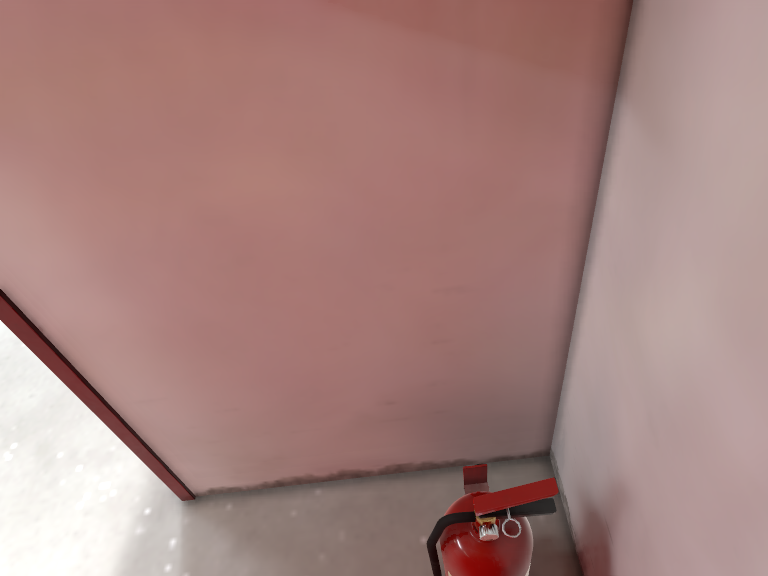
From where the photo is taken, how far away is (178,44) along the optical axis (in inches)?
22.69

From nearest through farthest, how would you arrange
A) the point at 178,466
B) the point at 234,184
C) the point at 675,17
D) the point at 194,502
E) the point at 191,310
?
1. the point at 675,17
2. the point at 234,184
3. the point at 191,310
4. the point at 178,466
5. the point at 194,502

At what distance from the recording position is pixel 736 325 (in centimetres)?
46.4

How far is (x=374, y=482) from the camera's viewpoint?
1332 mm

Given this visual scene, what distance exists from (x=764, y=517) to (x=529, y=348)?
0.549m

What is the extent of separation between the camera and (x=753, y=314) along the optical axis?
43.8cm

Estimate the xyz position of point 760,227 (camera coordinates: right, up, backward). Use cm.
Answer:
(27.7, 4.4, -41.5)

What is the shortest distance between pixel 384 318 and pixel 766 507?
568 mm

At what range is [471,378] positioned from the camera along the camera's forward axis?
1.060m

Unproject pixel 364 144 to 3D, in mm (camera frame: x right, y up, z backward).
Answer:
(-23, 172, -676)

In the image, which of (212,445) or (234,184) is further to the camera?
(212,445)

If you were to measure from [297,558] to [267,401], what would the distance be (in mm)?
412

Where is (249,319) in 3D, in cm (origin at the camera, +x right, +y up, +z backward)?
(-21.4, -5.0, -89.8)

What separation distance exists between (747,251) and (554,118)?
0.298 meters

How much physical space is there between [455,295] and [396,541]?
25.65 inches

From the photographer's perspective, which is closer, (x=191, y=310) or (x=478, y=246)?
(x=478, y=246)

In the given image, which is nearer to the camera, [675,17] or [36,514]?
[675,17]

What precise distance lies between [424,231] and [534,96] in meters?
0.229

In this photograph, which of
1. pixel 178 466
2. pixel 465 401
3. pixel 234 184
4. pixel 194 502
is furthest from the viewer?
pixel 194 502

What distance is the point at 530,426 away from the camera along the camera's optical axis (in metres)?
1.211

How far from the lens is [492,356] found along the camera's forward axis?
1012mm

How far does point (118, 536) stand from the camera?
52.19 inches

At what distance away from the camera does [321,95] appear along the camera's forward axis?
2.055ft
